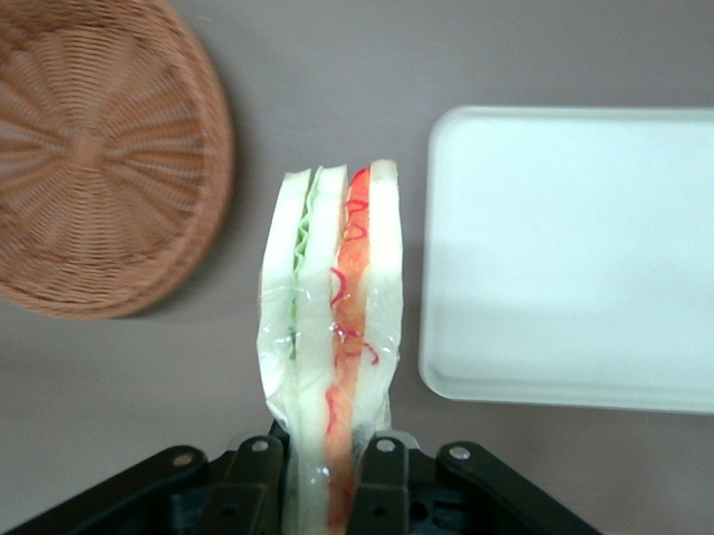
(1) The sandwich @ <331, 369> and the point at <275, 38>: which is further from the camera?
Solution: Farther: the point at <275, 38>
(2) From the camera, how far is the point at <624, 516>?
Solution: I'd estimate 0.430 m.
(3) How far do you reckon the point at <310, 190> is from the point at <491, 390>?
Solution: Estimated: 0.318 m.
